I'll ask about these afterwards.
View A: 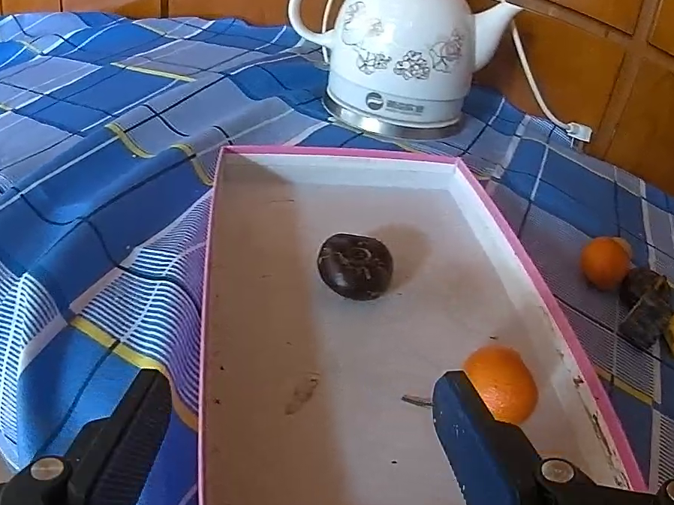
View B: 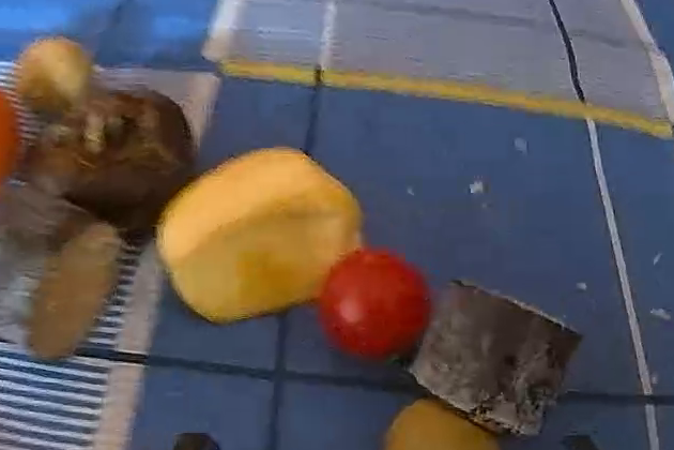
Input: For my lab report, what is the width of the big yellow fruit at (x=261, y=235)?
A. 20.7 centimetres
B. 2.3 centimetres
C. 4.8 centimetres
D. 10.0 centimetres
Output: C
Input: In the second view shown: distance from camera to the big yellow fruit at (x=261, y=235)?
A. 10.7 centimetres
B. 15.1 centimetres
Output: B
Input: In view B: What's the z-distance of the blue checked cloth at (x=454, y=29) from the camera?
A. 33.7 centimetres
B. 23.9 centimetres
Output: B
